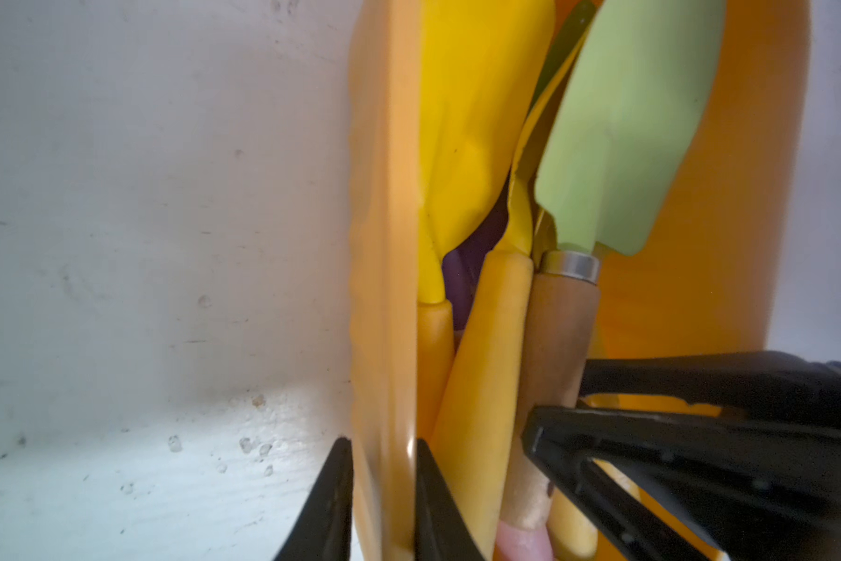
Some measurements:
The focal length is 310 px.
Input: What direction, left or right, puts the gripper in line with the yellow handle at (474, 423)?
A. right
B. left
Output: A. right
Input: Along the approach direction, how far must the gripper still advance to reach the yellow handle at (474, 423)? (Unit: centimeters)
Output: 1.3 centimeters.
